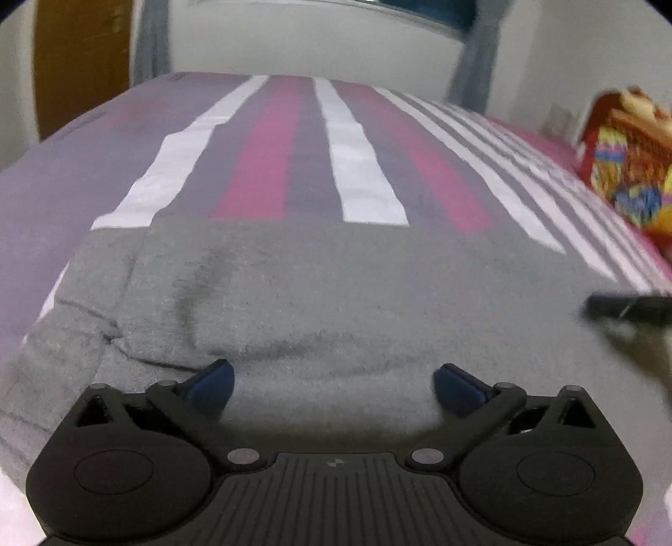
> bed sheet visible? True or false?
true
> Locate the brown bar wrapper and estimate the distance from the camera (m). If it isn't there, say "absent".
absent
